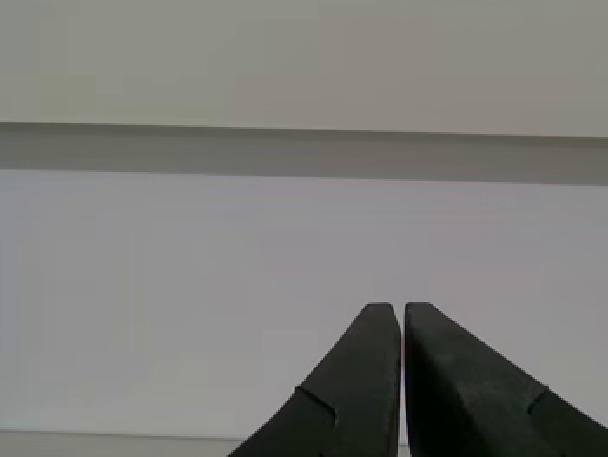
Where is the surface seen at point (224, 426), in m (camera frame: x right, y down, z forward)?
(-0.071, 0.178, 0.616)

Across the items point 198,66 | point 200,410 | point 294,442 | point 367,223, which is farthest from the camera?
point 200,410

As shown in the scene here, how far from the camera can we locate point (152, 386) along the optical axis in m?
0.605

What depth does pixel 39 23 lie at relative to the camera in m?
0.475

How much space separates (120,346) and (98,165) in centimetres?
16.0

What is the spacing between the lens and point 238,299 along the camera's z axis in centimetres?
57.2

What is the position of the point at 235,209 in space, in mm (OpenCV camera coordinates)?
(-54, -15, 544)

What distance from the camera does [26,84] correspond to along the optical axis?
0.493m

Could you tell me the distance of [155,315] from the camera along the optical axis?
58.0 centimetres

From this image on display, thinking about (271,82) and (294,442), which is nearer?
(294,442)

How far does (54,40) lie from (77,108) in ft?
0.161

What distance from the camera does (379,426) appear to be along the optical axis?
0.065 m

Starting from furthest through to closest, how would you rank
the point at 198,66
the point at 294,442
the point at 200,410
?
the point at 200,410, the point at 198,66, the point at 294,442

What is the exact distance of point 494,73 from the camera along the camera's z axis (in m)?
0.475

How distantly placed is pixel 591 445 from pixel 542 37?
45.2 cm

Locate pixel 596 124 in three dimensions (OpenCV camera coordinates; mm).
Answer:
(213, -76, 487)

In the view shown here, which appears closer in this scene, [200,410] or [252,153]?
[252,153]

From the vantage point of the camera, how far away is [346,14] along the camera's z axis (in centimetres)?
46.4

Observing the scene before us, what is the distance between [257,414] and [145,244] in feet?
0.603

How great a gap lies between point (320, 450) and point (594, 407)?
606mm

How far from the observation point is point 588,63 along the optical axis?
470 millimetres

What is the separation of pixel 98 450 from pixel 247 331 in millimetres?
175

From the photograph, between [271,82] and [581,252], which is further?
[581,252]
